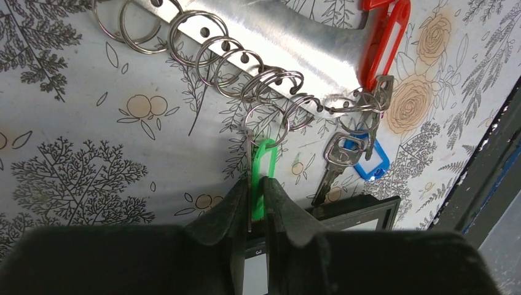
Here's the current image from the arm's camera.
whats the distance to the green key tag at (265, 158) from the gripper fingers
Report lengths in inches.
0.6 inches

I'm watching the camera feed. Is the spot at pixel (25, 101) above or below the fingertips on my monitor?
above

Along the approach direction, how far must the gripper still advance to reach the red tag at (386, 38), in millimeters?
51 millimeters

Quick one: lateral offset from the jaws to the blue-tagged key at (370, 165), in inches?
right 3.0 inches

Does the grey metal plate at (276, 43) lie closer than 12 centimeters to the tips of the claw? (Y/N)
Y

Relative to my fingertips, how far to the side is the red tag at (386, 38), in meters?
right 0.067 meters

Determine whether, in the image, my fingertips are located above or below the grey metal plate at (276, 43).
below

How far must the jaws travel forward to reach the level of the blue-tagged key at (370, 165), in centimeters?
2.8 centimeters

